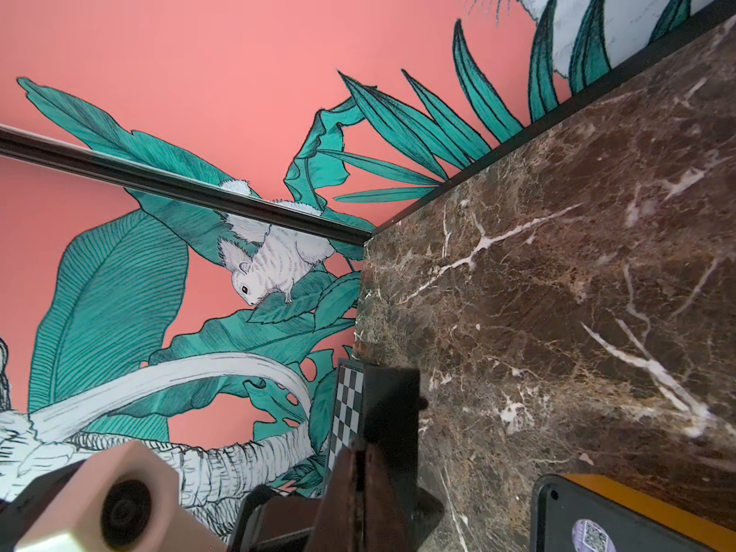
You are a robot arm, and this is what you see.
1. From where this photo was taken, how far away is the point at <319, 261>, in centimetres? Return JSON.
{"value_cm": 69}
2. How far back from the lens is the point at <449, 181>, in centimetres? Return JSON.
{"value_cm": 46}
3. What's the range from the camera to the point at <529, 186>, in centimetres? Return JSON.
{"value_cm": 30}
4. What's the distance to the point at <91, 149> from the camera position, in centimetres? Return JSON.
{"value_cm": 51}
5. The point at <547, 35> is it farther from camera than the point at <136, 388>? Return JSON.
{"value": false}
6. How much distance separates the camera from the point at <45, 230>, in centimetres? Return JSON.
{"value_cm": 50}
